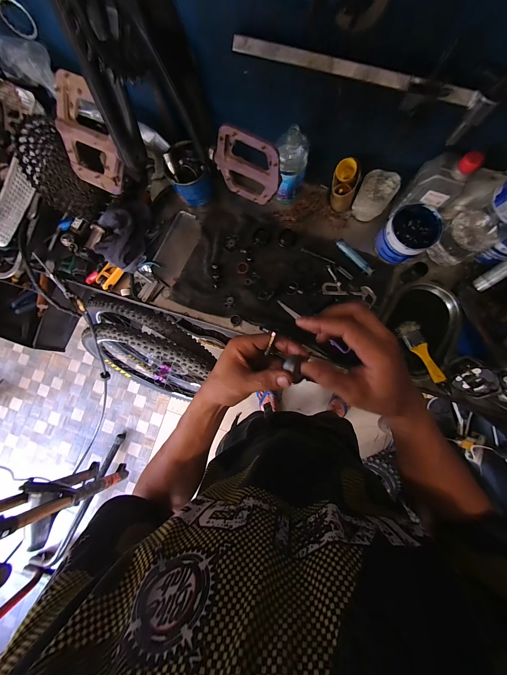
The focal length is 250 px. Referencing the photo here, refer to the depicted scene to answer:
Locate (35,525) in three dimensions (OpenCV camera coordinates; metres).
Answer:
(-0.681, 0.586, 0.773)

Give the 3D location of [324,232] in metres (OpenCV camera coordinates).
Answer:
(0.179, -0.266, 0.629)

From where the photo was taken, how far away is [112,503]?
31.6cm

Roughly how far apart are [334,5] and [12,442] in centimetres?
218.4

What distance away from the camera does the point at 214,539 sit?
0.709 ft

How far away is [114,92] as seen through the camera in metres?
0.245

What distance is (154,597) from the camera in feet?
0.599

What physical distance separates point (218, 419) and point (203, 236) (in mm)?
463

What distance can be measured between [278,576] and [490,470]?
1.182 metres

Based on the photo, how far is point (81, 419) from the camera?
146.4 cm

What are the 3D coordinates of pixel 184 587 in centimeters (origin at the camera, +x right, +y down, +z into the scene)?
(-5.1, 18.7, 18.5)

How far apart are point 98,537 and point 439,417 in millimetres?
1250

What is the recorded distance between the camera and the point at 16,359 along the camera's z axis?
5.021 ft

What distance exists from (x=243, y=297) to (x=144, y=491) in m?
0.417

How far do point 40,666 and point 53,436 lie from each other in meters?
1.713

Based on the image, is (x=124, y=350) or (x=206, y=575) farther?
(x=124, y=350)

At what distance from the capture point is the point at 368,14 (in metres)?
0.324

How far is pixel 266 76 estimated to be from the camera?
1.435 feet

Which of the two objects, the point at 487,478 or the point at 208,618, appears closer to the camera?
the point at 208,618

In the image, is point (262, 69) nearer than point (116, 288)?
Yes

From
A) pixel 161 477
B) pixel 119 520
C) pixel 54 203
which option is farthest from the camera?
pixel 54 203

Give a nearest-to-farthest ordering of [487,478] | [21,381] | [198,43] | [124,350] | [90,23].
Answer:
[90,23] < [198,43] < [487,478] < [124,350] < [21,381]

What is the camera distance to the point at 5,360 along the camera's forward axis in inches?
60.38
